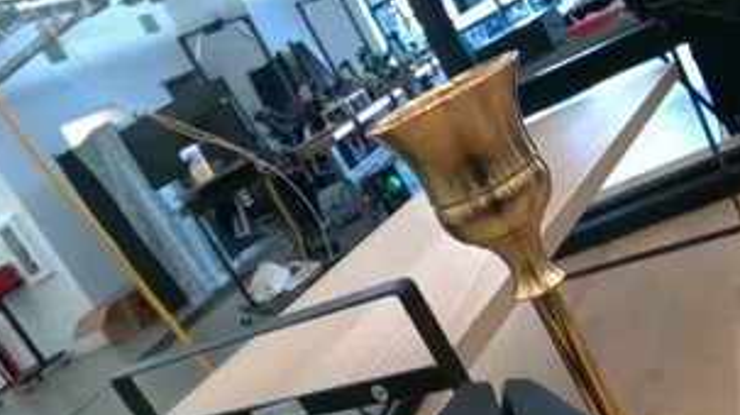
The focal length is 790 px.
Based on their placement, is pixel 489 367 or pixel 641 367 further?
pixel 489 367

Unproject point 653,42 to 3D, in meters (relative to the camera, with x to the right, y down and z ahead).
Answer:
(0.354, -0.205, 0.984)

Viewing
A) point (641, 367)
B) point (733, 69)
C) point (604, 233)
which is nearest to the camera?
point (641, 367)

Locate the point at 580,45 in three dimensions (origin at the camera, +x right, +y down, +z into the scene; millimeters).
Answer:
(280, -214, 1052)

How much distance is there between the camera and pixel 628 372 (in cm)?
50.2

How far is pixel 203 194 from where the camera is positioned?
457.8cm

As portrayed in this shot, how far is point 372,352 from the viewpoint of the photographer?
0.332 metres

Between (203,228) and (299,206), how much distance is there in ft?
1.916

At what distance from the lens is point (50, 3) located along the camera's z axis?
196.72 inches

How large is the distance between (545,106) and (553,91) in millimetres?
24

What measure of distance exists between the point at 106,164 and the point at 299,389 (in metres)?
4.785

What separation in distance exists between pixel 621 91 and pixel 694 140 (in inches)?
11.45

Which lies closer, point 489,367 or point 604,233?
point 489,367

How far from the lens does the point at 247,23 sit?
17.018 ft

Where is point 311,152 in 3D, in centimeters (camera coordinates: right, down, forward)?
(-34.7, -32.4, 488.9)

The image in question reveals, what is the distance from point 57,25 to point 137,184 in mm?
1150

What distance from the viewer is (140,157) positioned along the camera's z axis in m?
4.714

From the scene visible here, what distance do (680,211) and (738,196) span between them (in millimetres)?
55

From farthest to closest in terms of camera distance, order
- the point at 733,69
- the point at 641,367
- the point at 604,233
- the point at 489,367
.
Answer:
the point at 733,69 → the point at 604,233 → the point at 489,367 → the point at 641,367

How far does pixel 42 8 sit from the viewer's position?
5027 mm

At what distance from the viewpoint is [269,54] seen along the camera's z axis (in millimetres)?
5090

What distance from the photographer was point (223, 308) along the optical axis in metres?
5.129
